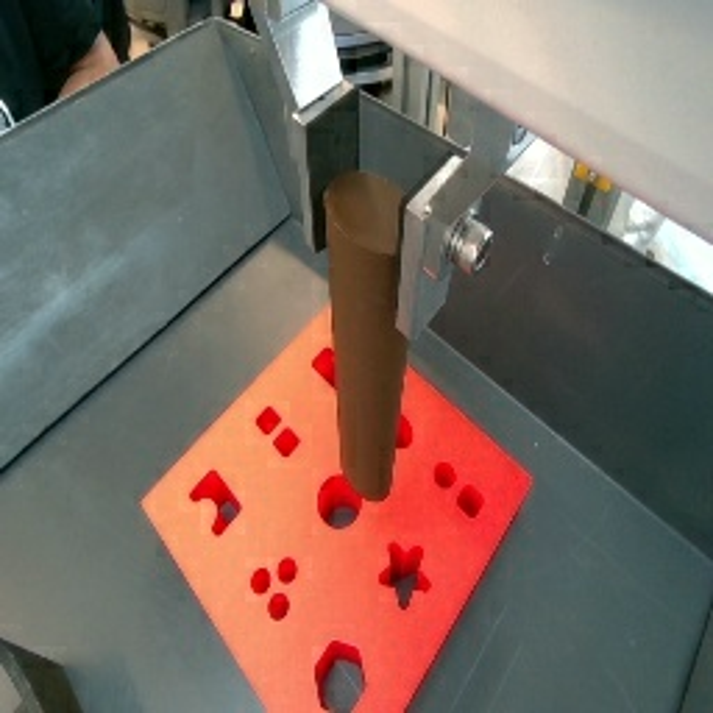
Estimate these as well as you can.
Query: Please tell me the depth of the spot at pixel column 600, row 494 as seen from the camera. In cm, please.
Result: 39 centimetres
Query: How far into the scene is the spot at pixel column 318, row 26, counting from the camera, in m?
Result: 0.12 metres
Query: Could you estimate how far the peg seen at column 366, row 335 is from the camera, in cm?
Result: 15 centimetres
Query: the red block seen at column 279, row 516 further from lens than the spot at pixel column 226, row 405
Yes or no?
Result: No
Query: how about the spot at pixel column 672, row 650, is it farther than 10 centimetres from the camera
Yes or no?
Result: Yes
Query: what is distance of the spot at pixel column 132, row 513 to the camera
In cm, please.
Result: 40 centimetres
